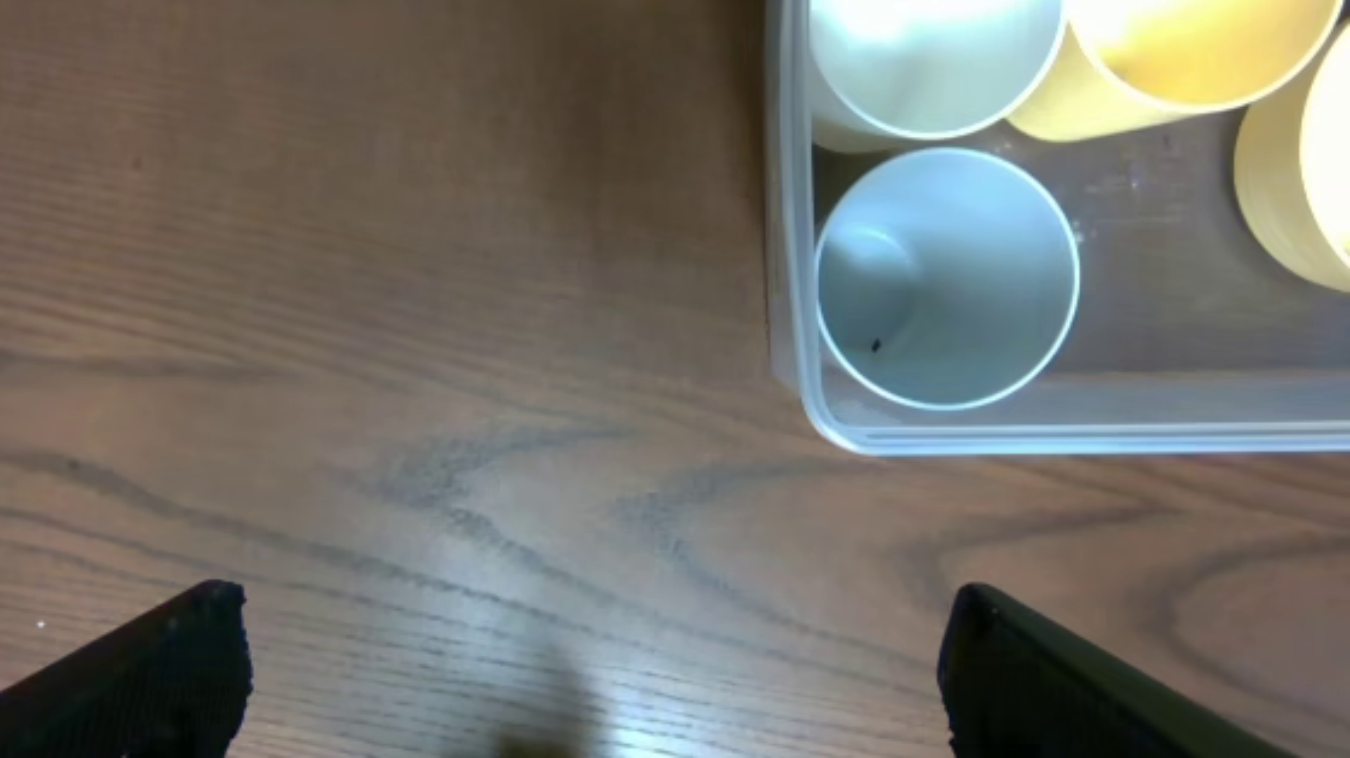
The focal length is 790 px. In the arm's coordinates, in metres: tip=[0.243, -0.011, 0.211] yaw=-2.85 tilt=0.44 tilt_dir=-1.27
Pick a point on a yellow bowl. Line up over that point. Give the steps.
Yellow bowl: pixel (1293, 141)
Spot straight below the gripper: (582, 424)
Gap right in the picture ≈ 0.244 m
Gap up in the picture ≈ 0.105 m
Picture right, in the arm's axes = (cos(yaw), sin(yaw)) = (cos(-2.85), sin(-2.85)) = (-0.958, -0.287)
Picture up, in the arm's axes = (-sin(yaw), cos(yaw)) = (0.287, -0.958)
Move = gap right × picture right + gap up × picture up = 0.244 × (-0.958, -0.287) + 0.105 × (0.287, -0.958) = (-0.204, -0.171) m
Target = tip + move = (0.243, -0.011) + (-0.204, -0.171) = (0.039, -0.182) m
Length of the move = √((-0.204)² + (-0.171)²) = 0.266 m
Lined up already (within 0.02 m)? 0.266 ≥ 0.02, so no
